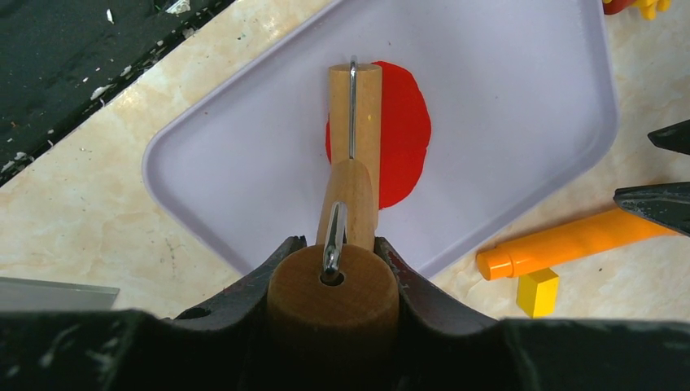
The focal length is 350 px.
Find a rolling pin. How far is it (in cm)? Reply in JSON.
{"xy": [614, 228], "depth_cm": 31.6}
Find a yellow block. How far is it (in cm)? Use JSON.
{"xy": [538, 284], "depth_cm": 32.9}
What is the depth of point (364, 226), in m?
0.144
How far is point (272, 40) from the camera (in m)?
0.201
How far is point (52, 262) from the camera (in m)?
0.224
